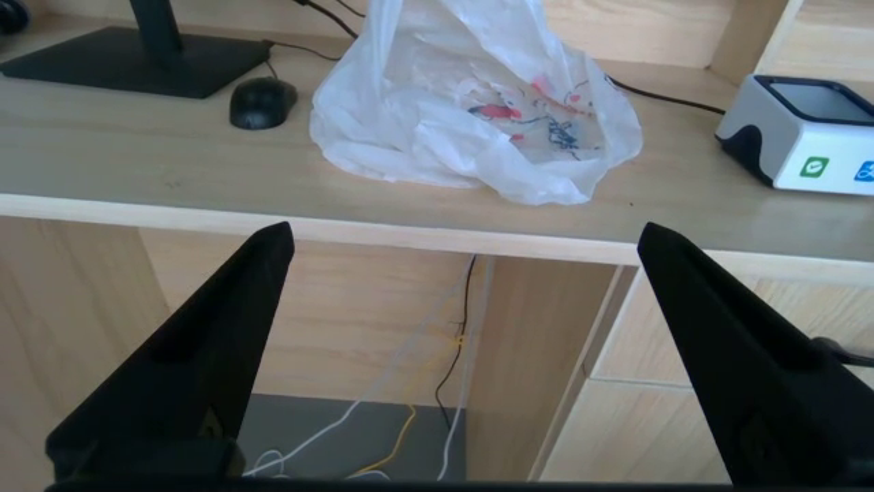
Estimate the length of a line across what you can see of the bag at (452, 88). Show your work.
True span ≈ 28.7 cm
Opposite edges: (333, 69), (638, 119)
Span in the image = √((638 − 333)² + (119 − 69)²) = 309 px
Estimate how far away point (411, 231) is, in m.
0.296
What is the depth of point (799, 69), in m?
0.722
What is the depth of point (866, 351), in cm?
36.9
